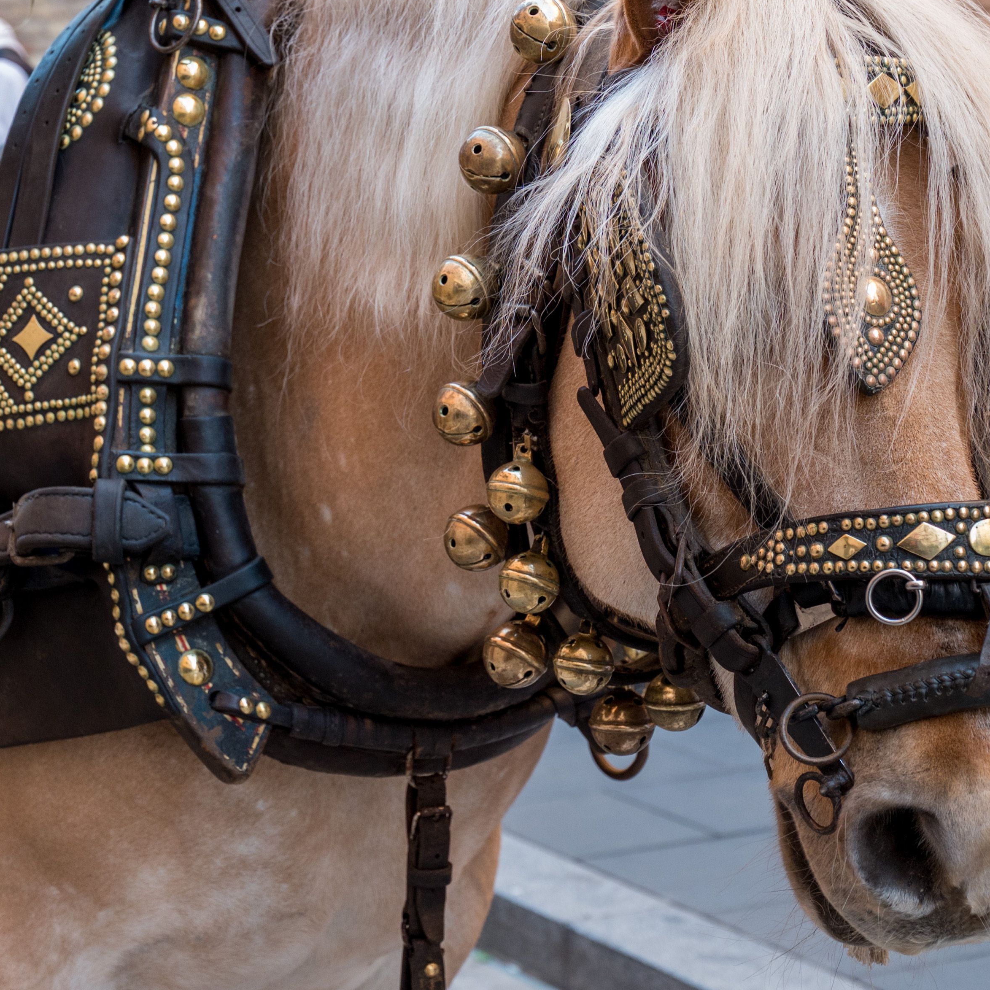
Compared to 0.1 m, is the diamond brass ornament at pixel (870, 291) wider? Answer yes or no.
no
Estimate the camera's range to the diamond brass ornament at pixel (870, 291). No need to be exact. Tell me briefly.
Around 1.6 m.
